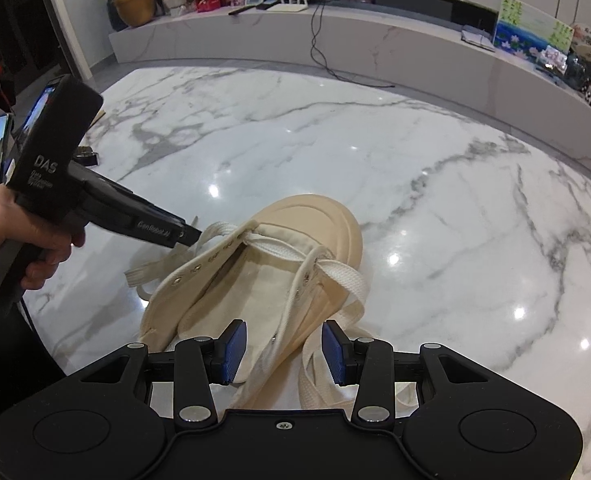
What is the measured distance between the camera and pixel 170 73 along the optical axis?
59.1cm

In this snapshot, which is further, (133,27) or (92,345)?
(133,27)

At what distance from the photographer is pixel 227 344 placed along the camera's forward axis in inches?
3.85

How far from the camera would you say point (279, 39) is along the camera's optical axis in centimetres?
136.3

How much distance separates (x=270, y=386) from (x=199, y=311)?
8.1cm

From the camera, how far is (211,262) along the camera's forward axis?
0.202 m

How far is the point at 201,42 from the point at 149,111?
4.942 ft

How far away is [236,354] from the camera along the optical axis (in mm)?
105

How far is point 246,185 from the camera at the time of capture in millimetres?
346

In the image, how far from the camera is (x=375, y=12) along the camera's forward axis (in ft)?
3.935

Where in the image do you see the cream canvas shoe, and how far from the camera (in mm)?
(287, 240), 222 mm

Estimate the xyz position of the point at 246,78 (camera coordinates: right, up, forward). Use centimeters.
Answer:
(-9.1, 31.1, 52.1)

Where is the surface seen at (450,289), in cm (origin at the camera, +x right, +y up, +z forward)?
(14.5, -4.4, 25.6)

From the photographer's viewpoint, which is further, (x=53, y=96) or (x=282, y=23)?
(x=282, y=23)

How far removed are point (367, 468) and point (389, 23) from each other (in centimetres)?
150.5

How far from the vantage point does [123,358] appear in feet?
0.245

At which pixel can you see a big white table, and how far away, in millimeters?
[430, 191], 326 millimeters

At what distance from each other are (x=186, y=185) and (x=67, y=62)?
2.812 meters

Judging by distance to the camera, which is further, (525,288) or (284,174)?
(284,174)
